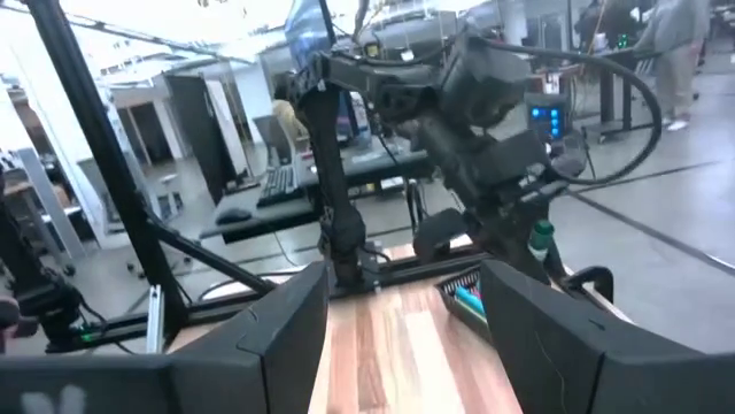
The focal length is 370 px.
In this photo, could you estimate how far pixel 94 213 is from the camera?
3.734m

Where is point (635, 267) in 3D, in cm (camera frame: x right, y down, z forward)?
(147.7, 32.4, 203.8)

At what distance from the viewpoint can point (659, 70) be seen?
13.057 feet

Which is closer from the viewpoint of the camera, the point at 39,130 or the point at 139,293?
the point at 139,293

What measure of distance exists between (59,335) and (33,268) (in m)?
0.153

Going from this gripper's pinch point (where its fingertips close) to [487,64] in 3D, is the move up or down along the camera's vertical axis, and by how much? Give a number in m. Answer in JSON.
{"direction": "up", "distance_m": 0.146}

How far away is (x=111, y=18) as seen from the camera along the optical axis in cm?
387.8

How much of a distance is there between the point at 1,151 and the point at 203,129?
167.0cm

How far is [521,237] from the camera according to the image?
34.7 cm

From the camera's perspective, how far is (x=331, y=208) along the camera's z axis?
2.249ft

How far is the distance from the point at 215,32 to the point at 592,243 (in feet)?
14.005

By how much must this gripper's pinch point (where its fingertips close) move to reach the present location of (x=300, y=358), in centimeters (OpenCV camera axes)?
(-2.5, 1.3, -3.1)

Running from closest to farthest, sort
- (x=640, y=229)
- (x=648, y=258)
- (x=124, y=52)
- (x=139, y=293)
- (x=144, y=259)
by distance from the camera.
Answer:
(x=144, y=259)
(x=648, y=258)
(x=640, y=229)
(x=139, y=293)
(x=124, y=52)

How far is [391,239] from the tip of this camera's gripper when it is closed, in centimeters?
286.5

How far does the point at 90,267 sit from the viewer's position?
370.2 cm

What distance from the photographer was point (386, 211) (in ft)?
11.782

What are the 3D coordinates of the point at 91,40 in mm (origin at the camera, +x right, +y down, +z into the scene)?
(-2975, -1800, 3956)

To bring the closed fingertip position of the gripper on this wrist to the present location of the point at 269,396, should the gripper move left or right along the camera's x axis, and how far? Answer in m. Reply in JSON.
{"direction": "left", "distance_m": 0.027}

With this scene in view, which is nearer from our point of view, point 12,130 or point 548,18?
point 12,130

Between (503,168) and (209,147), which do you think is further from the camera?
(209,147)

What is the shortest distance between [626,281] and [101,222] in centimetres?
432.3

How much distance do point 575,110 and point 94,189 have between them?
16.462 feet

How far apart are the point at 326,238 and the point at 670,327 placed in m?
1.701

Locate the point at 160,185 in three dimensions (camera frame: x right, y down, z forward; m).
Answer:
(-1.936, -0.213, 3.445)

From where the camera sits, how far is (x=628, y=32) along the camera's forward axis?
397.9 centimetres

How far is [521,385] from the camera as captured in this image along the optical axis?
0.275 ft

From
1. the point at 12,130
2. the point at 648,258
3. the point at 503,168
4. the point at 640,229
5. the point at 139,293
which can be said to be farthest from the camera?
the point at 12,130
